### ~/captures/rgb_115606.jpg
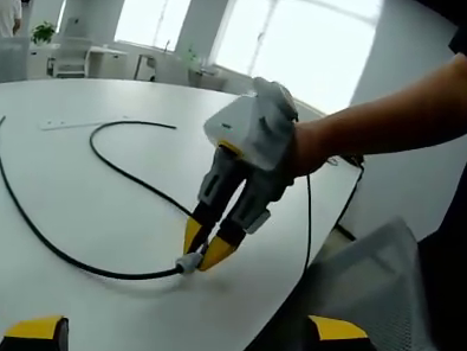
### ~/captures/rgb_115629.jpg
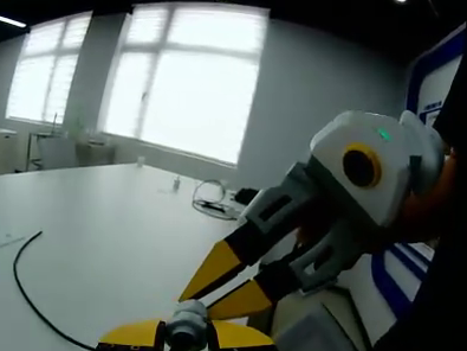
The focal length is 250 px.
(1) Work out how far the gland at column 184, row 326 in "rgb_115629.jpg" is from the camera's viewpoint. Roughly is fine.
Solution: Estimated at 0.1 m.
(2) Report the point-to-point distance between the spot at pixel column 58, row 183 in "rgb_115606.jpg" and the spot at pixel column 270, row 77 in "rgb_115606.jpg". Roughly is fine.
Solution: About 2.8 m apart.
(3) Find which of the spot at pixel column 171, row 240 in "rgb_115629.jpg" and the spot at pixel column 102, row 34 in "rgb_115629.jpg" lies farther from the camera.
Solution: Probably the spot at pixel column 102, row 34 in "rgb_115629.jpg".
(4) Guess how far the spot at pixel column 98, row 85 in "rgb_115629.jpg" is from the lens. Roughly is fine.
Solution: 2.8 m from the camera.
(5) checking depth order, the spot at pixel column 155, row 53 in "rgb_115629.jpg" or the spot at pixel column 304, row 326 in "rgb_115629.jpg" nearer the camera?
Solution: The closer one is the spot at pixel column 304, row 326 in "rgb_115629.jpg".
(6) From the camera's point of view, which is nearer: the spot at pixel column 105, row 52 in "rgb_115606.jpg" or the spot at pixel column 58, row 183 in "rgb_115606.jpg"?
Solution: The spot at pixel column 58, row 183 in "rgb_115606.jpg", it seems.
